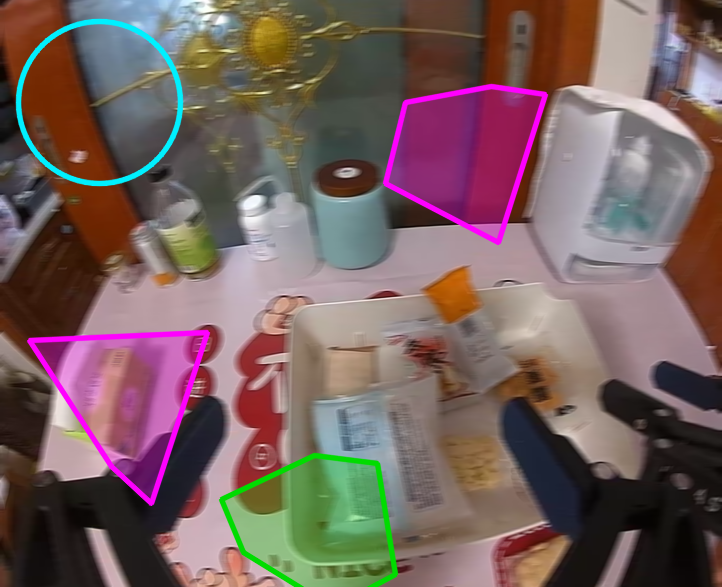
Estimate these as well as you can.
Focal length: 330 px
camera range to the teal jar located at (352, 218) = 41.7 centimetres
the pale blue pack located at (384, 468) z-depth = 25.1 centimetres
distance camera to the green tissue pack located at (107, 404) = 27.9 centimetres
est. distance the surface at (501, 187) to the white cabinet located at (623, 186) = 22.9 centimetres
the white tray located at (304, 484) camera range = 24.6 centimetres
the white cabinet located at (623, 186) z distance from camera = 32.7 centimetres
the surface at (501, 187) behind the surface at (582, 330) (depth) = 22.6 centimetres
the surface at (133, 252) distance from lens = 52.4 centimetres
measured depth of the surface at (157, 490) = 5.9 centimetres
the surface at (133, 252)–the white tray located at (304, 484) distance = 54.4 centimetres
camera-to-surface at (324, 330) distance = 36.0 centimetres
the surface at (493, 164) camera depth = 48.9 centimetres
